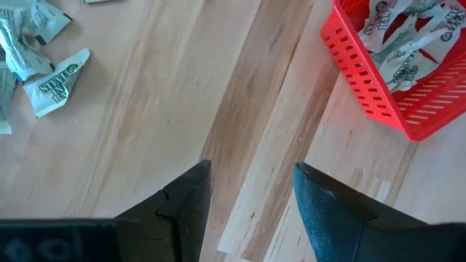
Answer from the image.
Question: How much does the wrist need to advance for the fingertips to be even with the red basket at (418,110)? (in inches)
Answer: I'd say 3.2 inches.

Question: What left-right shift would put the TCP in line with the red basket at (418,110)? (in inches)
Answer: Around 5.3 inches right.

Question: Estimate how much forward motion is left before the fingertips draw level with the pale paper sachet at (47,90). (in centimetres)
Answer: Approximately 8.9 centimetres.

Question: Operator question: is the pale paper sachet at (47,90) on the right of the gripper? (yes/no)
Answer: No

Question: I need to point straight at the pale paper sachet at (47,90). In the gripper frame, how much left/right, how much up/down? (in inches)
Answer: Go 6.3 inches left and 0.9 inches up.

